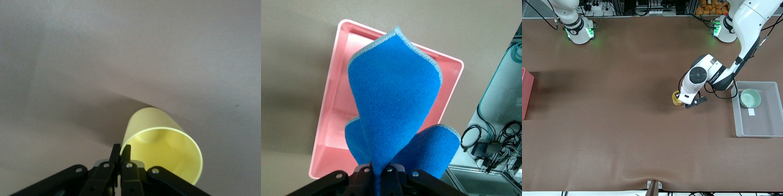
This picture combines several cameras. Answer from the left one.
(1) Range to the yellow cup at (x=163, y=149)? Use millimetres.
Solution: around 201 millimetres
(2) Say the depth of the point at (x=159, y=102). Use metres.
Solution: around 0.205 metres
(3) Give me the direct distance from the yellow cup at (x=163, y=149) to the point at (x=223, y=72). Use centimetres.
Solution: around 12.0 centimetres
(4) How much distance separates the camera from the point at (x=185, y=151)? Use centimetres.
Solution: around 16.7 centimetres
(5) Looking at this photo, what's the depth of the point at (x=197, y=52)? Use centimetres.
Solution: around 18.6 centimetres
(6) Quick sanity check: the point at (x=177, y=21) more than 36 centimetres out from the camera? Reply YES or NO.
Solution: NO
